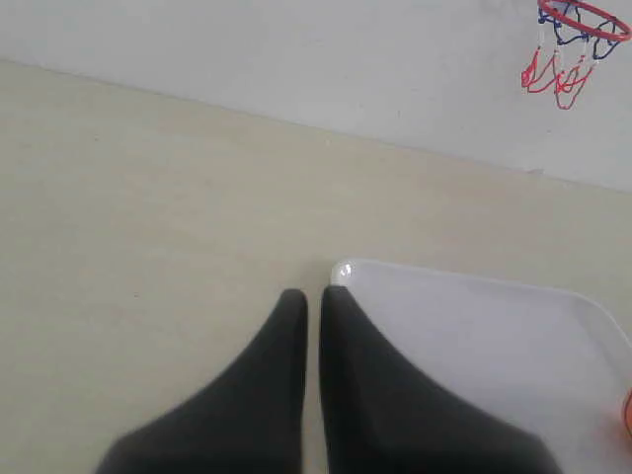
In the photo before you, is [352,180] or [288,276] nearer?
[288,276]

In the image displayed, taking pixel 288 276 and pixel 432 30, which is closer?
pixel 288 276

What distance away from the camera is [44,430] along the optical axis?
0.274 meters

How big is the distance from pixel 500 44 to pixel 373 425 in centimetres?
64.2

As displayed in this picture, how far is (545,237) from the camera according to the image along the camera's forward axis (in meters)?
0.577

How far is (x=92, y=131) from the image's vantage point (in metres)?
0.543

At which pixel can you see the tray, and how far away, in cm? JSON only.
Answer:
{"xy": [475, 327], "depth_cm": 40.8}

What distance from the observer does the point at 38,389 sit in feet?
0.958

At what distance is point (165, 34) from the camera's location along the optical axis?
61.9 centimetres

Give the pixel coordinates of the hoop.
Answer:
(581,21)

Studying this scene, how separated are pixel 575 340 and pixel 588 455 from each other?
4.79 inches

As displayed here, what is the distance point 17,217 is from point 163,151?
0.571 feet

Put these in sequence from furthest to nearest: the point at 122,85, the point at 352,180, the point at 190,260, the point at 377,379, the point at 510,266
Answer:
1. the point at 122,85
2. the point at 352,180
3. the point at 510,266
4. the point at 190,260
5. the point at 377,379

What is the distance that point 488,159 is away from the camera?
2.331 ft

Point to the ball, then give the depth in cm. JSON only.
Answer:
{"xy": [628, 415], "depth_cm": 34.9}

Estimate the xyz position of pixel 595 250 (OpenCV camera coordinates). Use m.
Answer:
(0.332, 0.042, 0.579)

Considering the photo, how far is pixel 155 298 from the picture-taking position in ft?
1.208

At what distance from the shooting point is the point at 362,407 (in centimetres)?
6.6

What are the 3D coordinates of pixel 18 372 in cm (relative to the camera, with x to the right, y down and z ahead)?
(-18.0, 9.6, 29.8)

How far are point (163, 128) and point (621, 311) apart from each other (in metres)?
0.534
